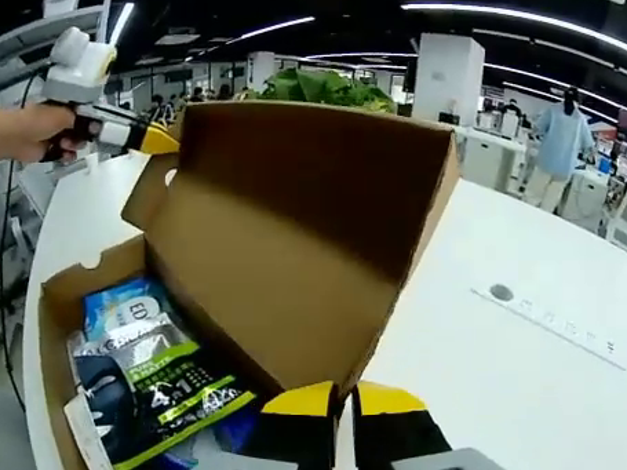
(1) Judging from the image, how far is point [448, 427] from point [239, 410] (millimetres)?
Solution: 178 millimeters.
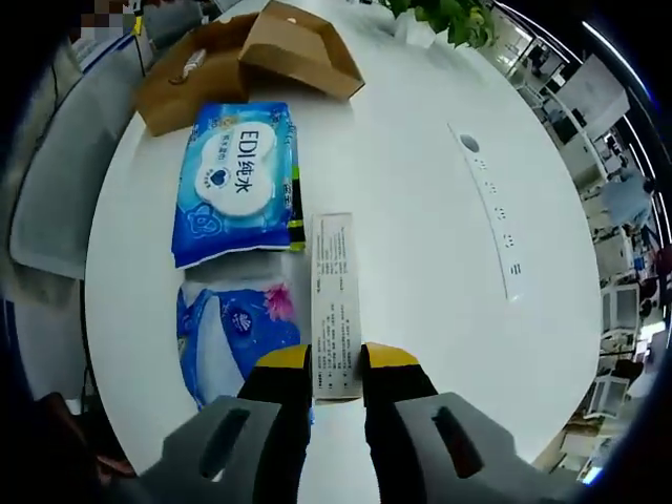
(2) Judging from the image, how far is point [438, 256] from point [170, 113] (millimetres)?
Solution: 378 millimeters.
